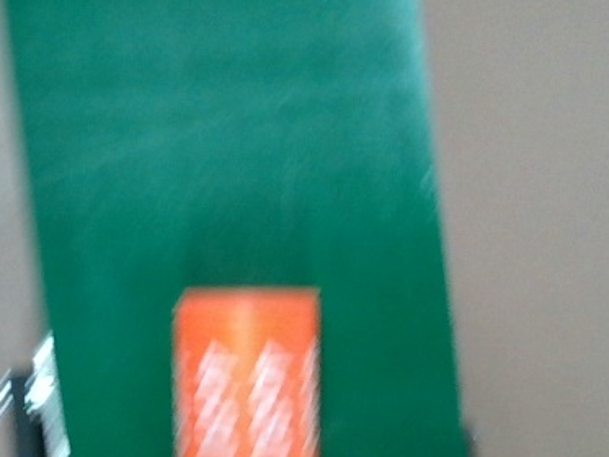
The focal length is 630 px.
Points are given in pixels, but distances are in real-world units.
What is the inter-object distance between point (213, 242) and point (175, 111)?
48mm

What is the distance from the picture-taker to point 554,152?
33.1 centimetres

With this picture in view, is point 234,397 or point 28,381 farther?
point 28,381

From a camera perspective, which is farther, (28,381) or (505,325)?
(505,325)

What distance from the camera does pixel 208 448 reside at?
19.3 centimetres

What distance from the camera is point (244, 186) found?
8.94 inches

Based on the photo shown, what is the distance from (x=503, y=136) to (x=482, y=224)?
0.044 m

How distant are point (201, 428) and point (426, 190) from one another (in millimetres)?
117

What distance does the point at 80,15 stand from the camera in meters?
0.219

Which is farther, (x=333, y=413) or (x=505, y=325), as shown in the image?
(x=505, y=325)

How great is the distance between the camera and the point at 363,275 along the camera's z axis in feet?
0.765

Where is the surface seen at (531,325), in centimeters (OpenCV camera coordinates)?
(11.1, 4.9, 32.4)

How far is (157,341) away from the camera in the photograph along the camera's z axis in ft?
0.716

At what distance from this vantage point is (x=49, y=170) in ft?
0.704

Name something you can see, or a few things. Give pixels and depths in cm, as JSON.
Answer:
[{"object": "orange cylinder", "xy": [247, 428], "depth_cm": 19.1}]

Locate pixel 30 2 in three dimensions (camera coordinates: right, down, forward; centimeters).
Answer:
(-9.5, -7.8, 21.6)

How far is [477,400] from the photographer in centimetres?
31.6

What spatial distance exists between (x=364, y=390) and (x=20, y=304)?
0.521 feet
